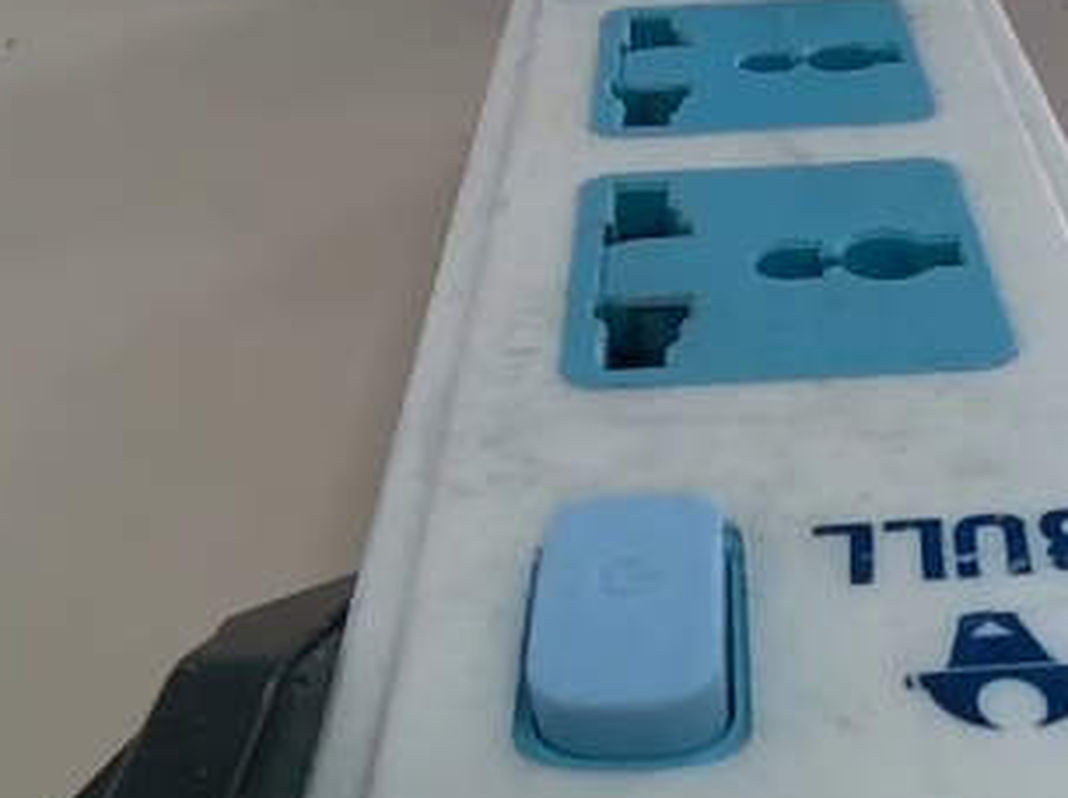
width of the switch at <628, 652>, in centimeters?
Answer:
1.0 cm.
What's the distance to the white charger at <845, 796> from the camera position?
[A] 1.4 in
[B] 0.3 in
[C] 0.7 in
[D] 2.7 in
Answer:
[D]
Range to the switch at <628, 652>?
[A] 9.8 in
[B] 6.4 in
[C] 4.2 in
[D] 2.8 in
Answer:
[D]
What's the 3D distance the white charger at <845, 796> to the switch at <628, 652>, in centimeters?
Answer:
1.3 cm.
